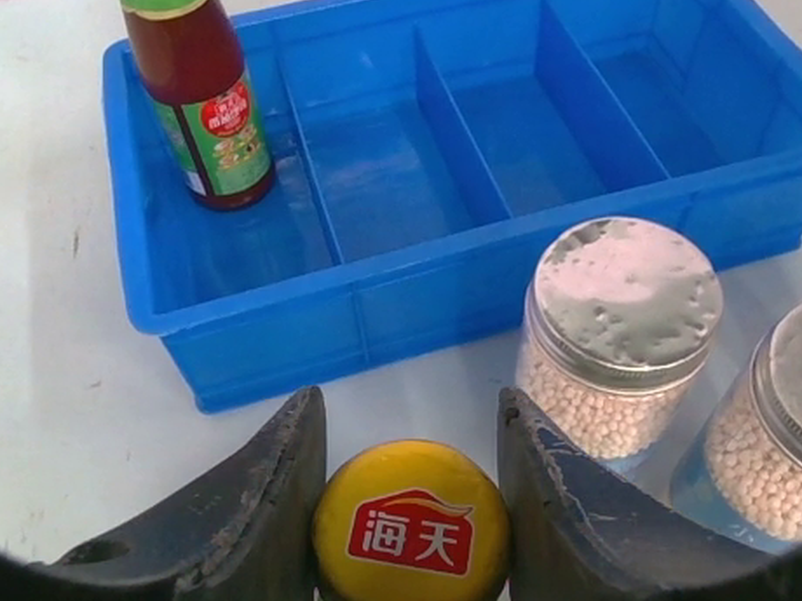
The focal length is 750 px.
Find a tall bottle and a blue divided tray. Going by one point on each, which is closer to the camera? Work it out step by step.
Tall bottle: pixel (185, 40), depth ≈ 34.4 cm
Blue divided tray: pixel (523, 96), depth ≈ 48.8 cm
Comparison: 34.4 < 48.8
Closer: tall bottle
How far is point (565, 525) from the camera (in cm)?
8.1
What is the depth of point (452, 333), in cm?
37.7
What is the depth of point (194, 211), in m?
0.437
